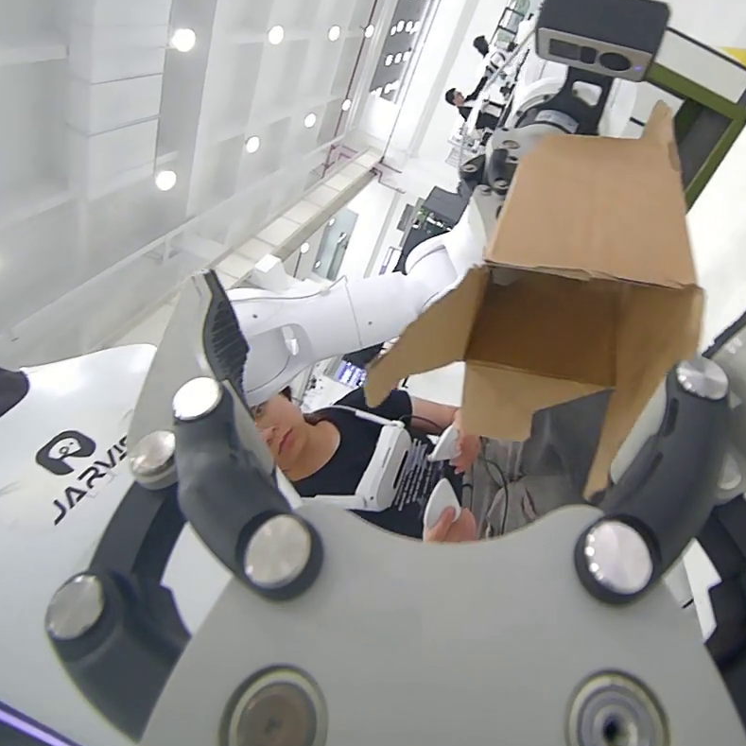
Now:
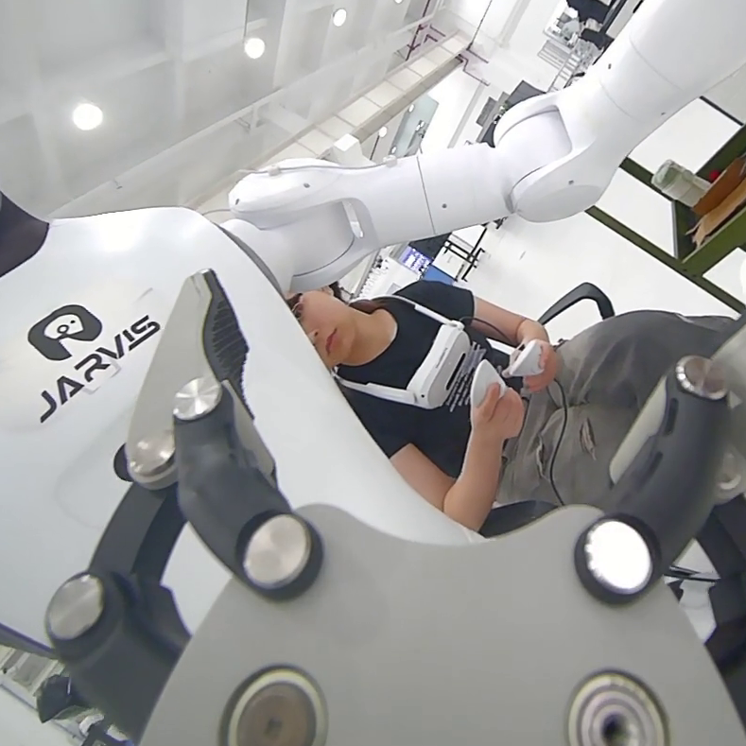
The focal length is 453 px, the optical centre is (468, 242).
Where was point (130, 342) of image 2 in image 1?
[120, 454]
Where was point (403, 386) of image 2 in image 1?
[351, 491]
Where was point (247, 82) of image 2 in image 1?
[157, 215]
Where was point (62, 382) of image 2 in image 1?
[69, 491]
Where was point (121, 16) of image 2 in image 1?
[21, 161]
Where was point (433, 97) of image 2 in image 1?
[352, 209]
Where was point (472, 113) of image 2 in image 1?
[392, 220]
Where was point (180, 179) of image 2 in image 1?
[83, 322]
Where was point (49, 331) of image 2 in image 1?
[53, 453]
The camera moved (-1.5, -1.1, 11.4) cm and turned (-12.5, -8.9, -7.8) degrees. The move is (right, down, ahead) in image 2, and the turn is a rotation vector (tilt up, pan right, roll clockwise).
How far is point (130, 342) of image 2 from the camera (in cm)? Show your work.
In image 1: (120, 454)
Lens distortion: too large to triangulate
Depth by eye ≈ 25.0 cm
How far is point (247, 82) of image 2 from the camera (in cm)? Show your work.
In image 1: (157, 215)
Lens distortion: small
With the camera's turn undone = (157, 215) rotated by (12.5, 8.9, 7.8) degrees = (253, 84)
Shift in x = 253 − 247 = 6 px, too small to triangulate
Depth by eye ≈ 502.4 cm
